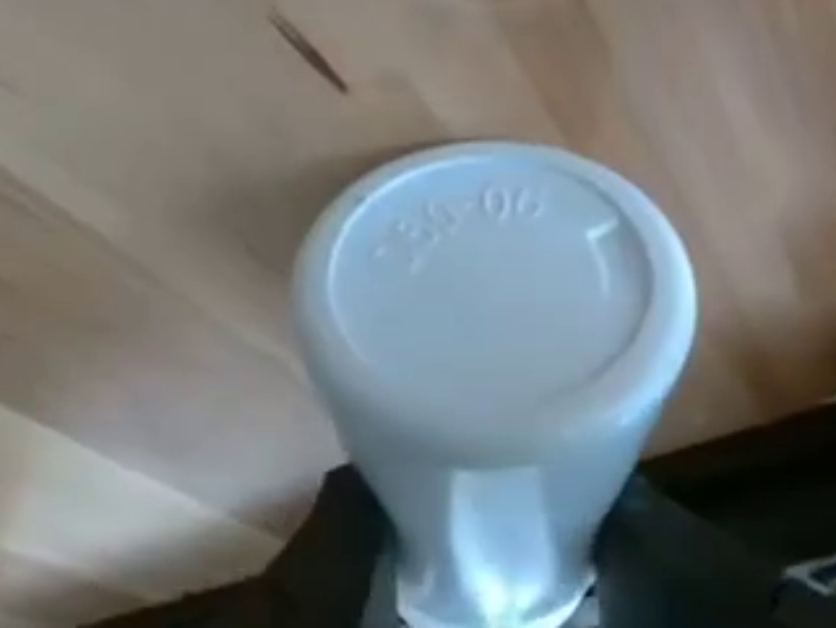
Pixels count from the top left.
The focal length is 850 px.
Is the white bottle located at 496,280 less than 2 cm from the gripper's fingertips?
no

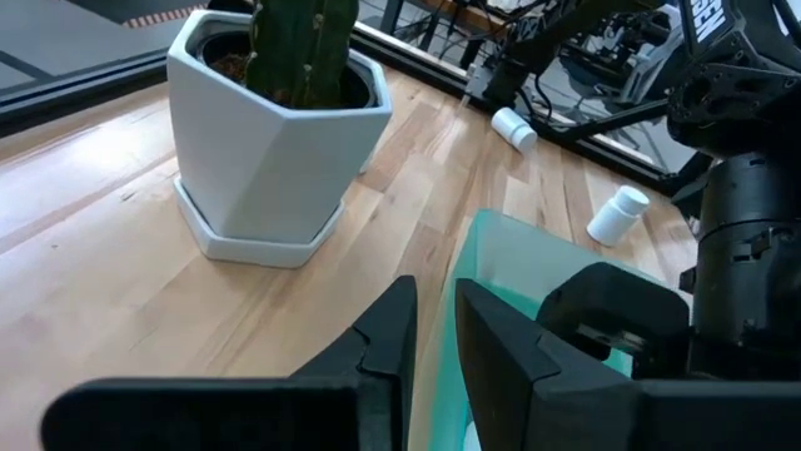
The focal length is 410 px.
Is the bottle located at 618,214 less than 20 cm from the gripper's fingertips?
no

